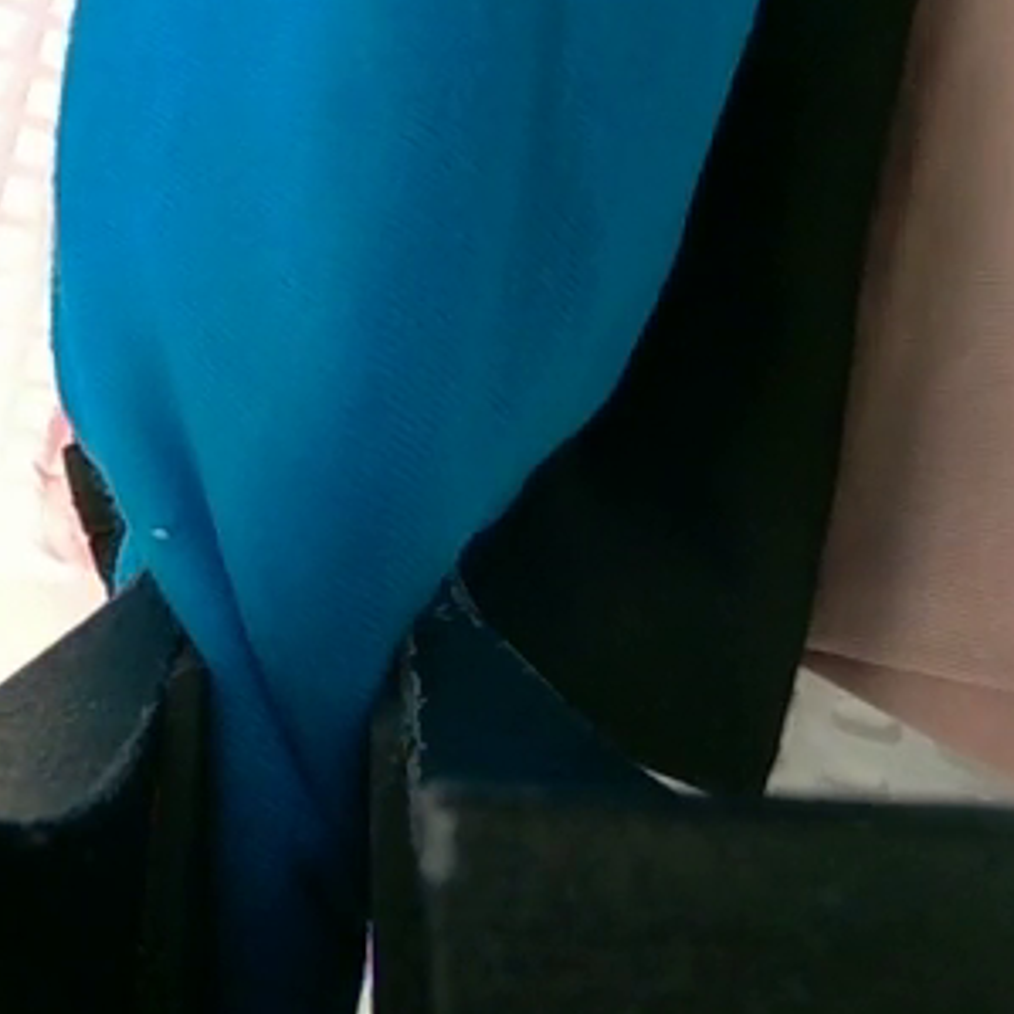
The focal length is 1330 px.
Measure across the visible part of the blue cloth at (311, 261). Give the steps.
Real size ≈ 5.0 cm
Edge pixels: (59, 189), (630, 352)
Apparent size = √((630 - 59)² + (352 - 189)²) = 594 px
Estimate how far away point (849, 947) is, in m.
0.03
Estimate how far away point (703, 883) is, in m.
0.03
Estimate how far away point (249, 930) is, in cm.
9.6
